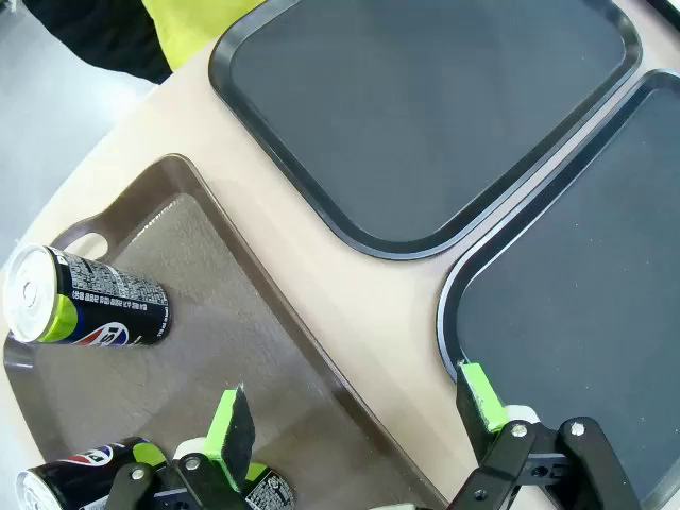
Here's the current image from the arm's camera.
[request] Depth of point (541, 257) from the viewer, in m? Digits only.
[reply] 0.232
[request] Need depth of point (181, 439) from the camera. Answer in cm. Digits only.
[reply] 24.7
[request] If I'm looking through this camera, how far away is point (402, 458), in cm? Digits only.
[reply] 22.3
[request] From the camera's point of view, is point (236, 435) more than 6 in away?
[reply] No.
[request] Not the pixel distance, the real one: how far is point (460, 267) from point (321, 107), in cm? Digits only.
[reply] 15.0
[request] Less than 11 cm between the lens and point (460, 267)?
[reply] No.
